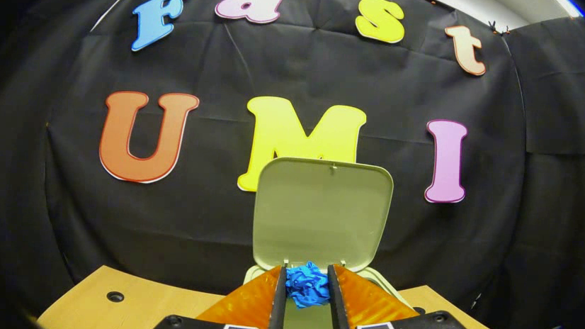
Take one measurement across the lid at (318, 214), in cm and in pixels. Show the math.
True size ≈ 17.7 cm
Opposite edges: (254, 211), (386, 219)
Size in pixels = sqrt((386 - 254)^2 + (219 - 211)^2) = 132 px
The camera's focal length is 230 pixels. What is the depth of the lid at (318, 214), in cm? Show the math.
Depth = focal length * true size / size in pixels = 230 * 17.7 / 132 = 30.8 cm
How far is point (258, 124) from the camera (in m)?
0.585
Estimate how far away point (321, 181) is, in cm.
27.4
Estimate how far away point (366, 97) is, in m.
0.610
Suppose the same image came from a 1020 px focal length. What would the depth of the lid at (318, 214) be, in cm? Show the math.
Depth = focal length * true size / size in pixels = 1020 * 17.7 / 132 = 136.8 cm
